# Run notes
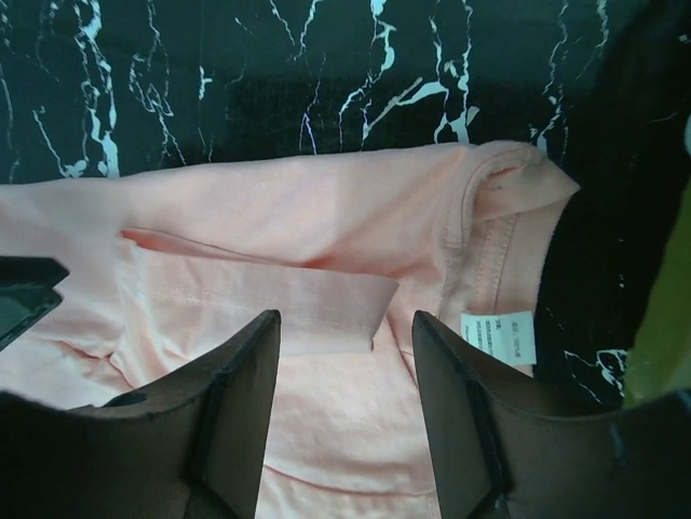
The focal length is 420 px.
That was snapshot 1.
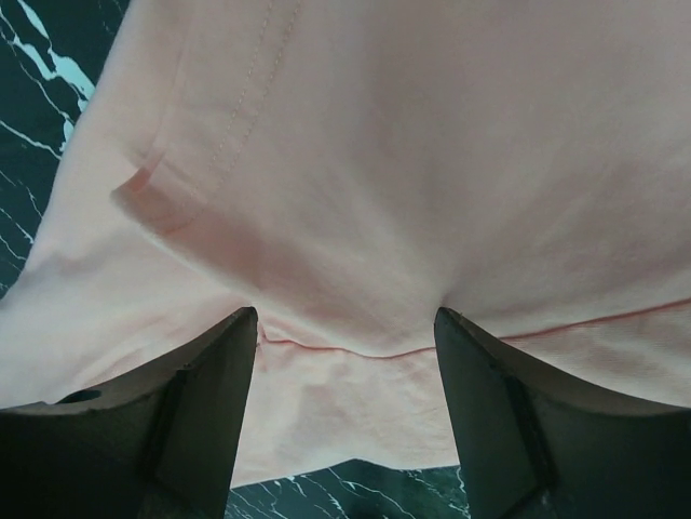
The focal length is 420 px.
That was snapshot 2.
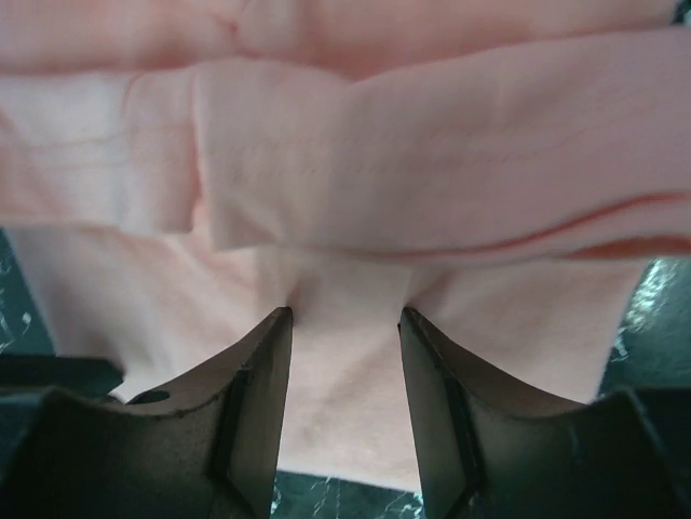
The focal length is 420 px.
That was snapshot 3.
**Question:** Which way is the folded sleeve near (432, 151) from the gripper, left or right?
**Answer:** Right.

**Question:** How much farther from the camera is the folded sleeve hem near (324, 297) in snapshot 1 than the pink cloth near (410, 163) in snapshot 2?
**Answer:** 66 millimeters.

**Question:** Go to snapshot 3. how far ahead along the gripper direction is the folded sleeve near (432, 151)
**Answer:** 8 millimeters.

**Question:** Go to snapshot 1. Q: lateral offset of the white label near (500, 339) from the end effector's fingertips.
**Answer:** Right 69 millimeters.

